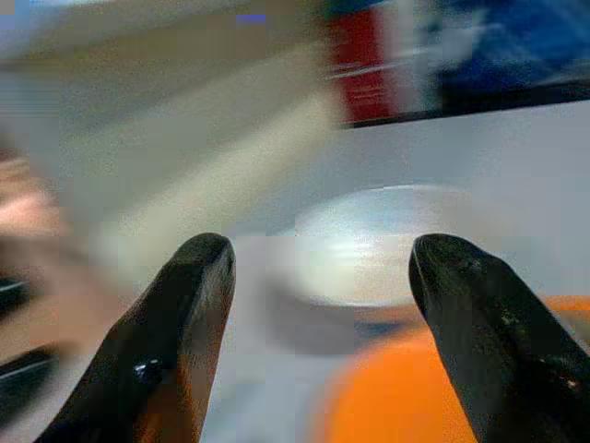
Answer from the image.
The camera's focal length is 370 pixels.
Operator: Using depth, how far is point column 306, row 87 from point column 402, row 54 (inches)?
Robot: Somewhere around 8.1 in.
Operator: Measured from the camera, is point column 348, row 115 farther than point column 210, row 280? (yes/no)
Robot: Yes
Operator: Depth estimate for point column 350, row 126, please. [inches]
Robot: Depth: 33.6 in.
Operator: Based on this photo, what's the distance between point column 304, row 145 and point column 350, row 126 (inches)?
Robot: That's roughly 5.3 in.
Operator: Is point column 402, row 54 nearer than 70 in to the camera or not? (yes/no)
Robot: Yes
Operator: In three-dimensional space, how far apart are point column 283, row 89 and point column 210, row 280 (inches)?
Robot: The distance is about 29.0 in.
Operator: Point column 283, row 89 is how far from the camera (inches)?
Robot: 29.9 in.
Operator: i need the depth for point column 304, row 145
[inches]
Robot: 31.1 in or so.
